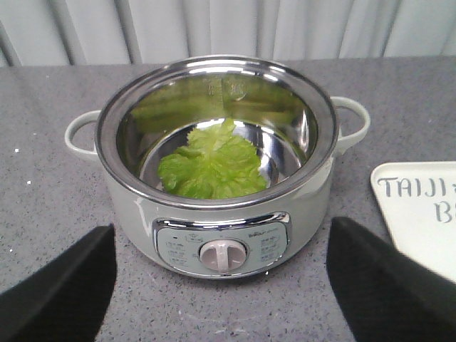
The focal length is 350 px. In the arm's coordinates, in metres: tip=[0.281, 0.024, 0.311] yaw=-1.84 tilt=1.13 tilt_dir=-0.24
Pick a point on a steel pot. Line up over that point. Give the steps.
Steel pot: at (221, 246)
Where the gripper would land: below the image
Offset right in the image ≈ -0.003 m
Offset up in the image ≈ 0.079 m
Image right, in the arm's axes = (cos(yaw), sin(yaw)) = (cos(-1.84), sin(-1.84)) = (-0.266, -0.964)
Image up, in the arm's axes = (-sin(yaw), cos(yaw)) = (0.964, -0.266)
Move = offset right × image right + offset up × image up = -0.003 × (-0.266, -0.964) + 0.079 × (0.964, -0.266) = (0.077, -0.018) m
Target = tip + move = (0.281, 0.024) + (0.077, -0.018) = (0.358, 0.006) m
Length of the move = √(0.077² + (-0.018)²) = 0.079 m
Lined up before the move (within 0.02 m)? 0.079 ≥ 0.02, so no
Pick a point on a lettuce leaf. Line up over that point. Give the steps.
Lettuce leaf: at (214, 166)
Where the gripper would land: below the image
Offset right in the image ≈ -0.011 m
Offset up in the image ≈ 0.198 m
Image right, in the arm's axes = (cos(yaw), sin(yaw)) = (cos(-1.84), sin(-1.84)) = (-0.266, -0.964)
Image up, in the arm's axes = (-sin(yaw), cos(yaw)) = (0.964, -0.266)
Move = offset right × image right + offset up × image up = -0.011 × (-0.266, -0.964) + 0.198 × (0.964, -0.266) = (0.194, -0.042) m
Target = tip + move = (0.281, 0.024) + (0.194, -0.042) = (0.475, -0.018) m
Length of the move = √(0.194² + (-0.042)²) = 0.198 m
Lined up before the move (within 0.02 m)? 0.198 ≥ 0.02, so no
